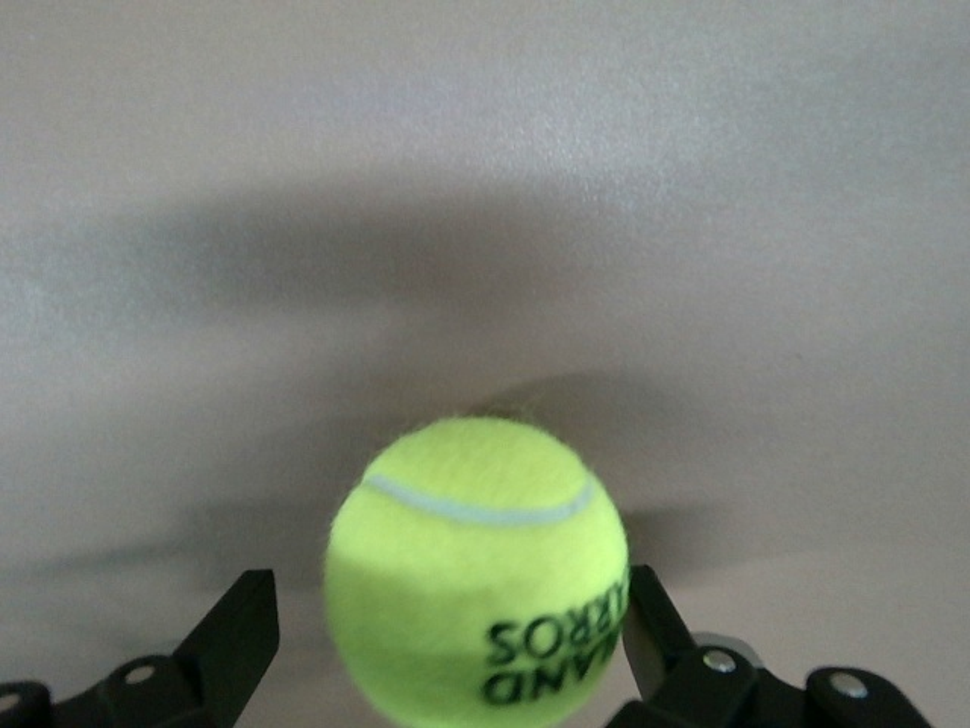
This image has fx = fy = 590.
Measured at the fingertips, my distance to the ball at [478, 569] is 0.059 meters.
